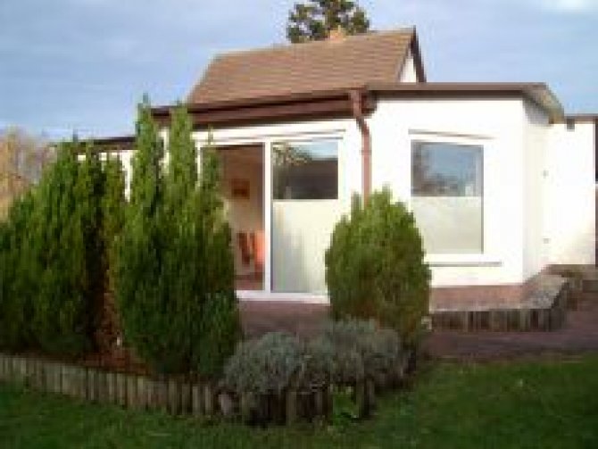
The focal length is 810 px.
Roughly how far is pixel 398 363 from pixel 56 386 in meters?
3.27

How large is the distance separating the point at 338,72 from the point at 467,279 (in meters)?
8.19

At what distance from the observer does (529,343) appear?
32.4 feet

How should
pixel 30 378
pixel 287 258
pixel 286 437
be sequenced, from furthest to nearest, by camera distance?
1. pixel 287 258
2. pixel 30 378
3. pixel 286 437

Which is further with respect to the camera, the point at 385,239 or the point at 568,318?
the point at 568,318

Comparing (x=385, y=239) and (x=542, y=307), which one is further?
(x=542, y=307)

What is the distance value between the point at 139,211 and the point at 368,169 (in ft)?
18.0

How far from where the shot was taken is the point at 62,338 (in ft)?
26.2

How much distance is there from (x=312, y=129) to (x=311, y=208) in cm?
125

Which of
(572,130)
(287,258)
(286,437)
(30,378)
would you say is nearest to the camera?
(286,437)

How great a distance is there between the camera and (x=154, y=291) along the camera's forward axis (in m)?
7.09

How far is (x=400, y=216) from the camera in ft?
27.8

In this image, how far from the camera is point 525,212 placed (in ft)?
43.6

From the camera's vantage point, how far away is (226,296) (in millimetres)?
7148

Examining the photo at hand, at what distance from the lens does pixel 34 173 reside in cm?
2972

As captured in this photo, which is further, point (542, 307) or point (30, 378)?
point (542, 307)

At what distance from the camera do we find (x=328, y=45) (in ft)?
68.7

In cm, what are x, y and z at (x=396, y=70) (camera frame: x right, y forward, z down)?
(224, 1859, -354)

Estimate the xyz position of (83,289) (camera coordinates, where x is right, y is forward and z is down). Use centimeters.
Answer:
(-214, 805, 65)

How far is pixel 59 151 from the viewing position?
27.5 ft

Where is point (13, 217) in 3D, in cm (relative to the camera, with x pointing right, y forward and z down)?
(-308, 874, -8)

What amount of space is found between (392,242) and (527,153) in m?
6.09

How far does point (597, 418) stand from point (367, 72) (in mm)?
13273
